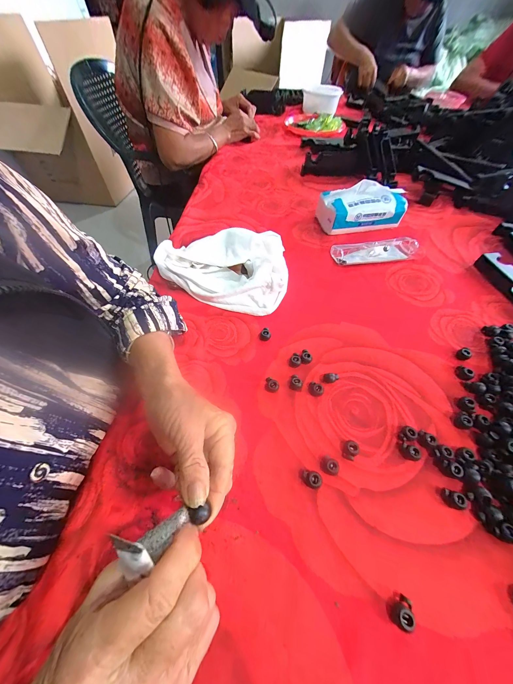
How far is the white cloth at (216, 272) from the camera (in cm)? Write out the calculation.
Edge pixels: (153, 259), (288, 275)
Physical size ~ 23.8 cm
Size in pixels = sqrt((288 - 153)**2 + (275 - 259)**2) = 136 px
Focal length ~ 230 px
Distance from the camera = focal length * physical size / size in pixels = 230 * 23.8 / 136 = 40.2 cm
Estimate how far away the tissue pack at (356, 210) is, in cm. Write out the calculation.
Edge pixels: (315, 214), (408, 202)
Physical size ~ 19.5 cm
Size in pixels = sqrt((408 - 315)**2 + (214 - 202)**2) = 94 px
Distance from the camera = focal length * physical size / size in pixels = 230 * 19.5 / 94 = 47.7 cm
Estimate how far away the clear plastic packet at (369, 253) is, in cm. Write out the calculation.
Edge pixels: (331, 257), (418, 247)
Physical size ~ 16.7 cm
Size in pixels = sqrt((418 - 331)**2 + (257 - 247)**2) = 88 px
Distance from the camera = focal length * physical size / size in pixels = 230 * 16.7 / 88 = 43.6 cm
